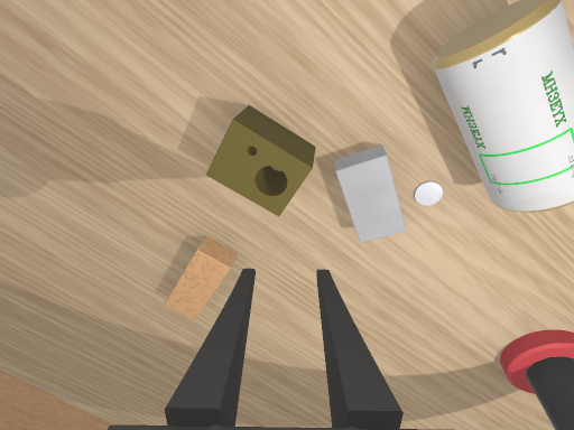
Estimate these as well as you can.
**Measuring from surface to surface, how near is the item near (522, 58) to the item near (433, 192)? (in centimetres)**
3.2 centimeters.

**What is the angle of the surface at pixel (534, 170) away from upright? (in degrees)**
69 degrees.

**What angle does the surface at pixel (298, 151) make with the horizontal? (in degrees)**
90 degrees.

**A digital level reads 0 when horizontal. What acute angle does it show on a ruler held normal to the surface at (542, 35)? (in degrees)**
72 degrees.

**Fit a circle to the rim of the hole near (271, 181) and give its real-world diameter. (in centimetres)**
2.5 centimeters.

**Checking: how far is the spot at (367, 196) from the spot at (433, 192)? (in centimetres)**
6.5 centimeters.

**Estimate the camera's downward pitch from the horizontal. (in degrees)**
59 degrees.

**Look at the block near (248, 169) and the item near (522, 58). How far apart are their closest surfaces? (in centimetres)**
9.8 centimeters.

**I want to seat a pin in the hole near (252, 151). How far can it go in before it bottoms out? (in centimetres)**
0.8 centimeters.

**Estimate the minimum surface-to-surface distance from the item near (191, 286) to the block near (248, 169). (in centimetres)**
9.4 centimeters.

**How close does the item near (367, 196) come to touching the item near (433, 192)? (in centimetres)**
1.5 centimeters.

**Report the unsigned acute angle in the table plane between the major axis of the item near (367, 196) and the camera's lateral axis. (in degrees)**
68 degrees.

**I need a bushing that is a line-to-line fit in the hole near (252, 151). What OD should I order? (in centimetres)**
0.7 centimeters.

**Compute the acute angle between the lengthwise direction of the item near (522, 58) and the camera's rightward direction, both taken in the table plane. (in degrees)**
56 degrees.

